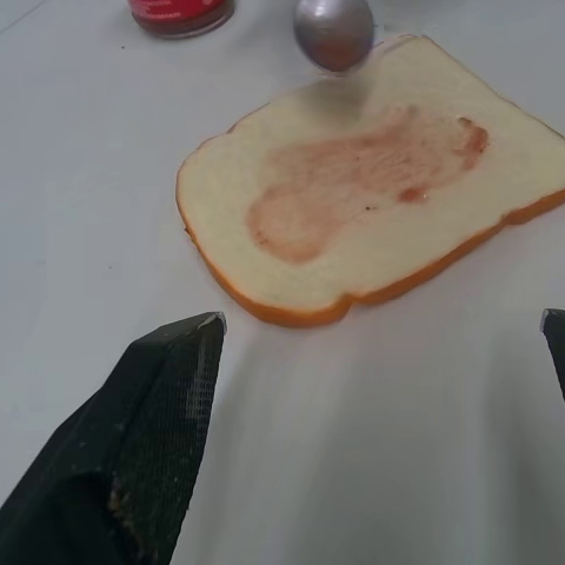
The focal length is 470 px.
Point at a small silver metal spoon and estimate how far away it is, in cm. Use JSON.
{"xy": [334, 30], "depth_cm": 15.9}
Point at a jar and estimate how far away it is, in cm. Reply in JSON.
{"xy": [166, 18], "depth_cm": 24.7}
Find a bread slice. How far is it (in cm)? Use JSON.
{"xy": [350, 188], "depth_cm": 17.3}
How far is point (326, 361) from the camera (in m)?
0.148
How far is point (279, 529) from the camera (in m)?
0.122
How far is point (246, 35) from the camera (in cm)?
25.3
